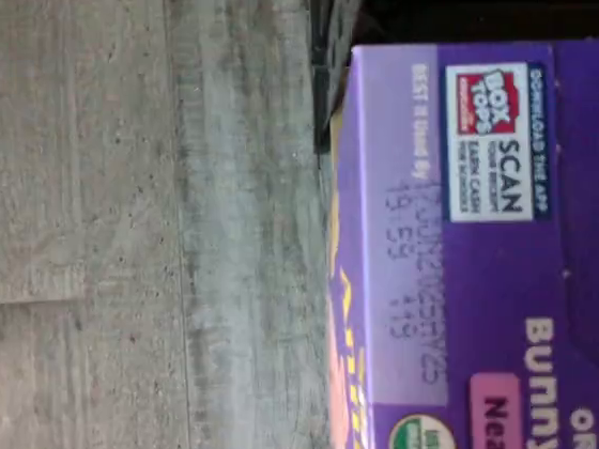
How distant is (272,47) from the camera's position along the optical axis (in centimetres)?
39.5

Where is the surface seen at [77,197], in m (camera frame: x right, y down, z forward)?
(-0.132, -0.016, 0.386)

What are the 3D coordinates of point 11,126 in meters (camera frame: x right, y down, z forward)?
(-0.171, -0.058, 0.387)

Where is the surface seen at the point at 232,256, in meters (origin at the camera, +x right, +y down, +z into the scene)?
(-0.040, 0.019, 0.388)

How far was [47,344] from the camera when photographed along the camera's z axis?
1.253 ft

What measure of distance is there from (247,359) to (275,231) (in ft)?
0.259

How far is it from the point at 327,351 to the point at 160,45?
0.210m

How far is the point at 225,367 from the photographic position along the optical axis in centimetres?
38.5

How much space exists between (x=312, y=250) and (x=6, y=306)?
0.603ft

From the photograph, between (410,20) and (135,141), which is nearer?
(410,20)

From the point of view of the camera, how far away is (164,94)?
39.1cm

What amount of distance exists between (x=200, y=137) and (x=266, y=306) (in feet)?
0.360

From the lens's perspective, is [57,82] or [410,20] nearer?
[410,20]

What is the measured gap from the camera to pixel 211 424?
0.383 metres

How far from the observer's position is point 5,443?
37.9cm

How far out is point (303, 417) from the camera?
38.6 centimetres

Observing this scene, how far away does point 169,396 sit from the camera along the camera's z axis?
38.3cm

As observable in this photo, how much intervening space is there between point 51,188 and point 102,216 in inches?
1.32

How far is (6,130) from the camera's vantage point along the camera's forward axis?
387 mm

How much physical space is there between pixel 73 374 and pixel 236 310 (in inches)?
4.06

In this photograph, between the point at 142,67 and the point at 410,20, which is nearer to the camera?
the point at 410,20
